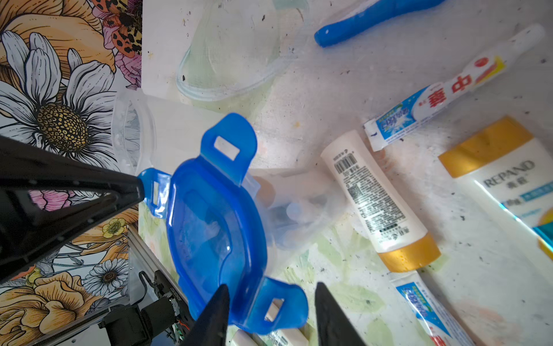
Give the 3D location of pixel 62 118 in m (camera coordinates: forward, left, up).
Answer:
(0.435, 0.471, 0.131)

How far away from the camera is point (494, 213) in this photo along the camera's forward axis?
12.8 cm

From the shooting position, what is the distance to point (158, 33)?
1.288ft

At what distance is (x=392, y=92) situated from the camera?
0.562 ft

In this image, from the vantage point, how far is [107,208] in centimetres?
13.6

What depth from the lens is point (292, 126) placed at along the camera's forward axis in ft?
0.768

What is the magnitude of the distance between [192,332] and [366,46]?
0.756 ft

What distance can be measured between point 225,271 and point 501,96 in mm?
214

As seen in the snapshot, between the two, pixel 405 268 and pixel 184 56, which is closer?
pixel 405 268

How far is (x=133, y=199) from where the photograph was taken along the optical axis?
0.473ft

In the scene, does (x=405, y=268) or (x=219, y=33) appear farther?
(x=219, y=33)

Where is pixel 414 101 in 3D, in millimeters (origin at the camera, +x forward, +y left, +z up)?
(153, -114, 59)

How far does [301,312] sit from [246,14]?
1.042ft

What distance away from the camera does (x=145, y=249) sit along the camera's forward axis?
1.819ft

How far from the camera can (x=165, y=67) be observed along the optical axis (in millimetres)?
391

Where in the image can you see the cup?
(299, 206)

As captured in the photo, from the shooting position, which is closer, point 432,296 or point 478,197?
point 478,197

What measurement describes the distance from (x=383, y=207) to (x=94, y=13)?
25.72 inches
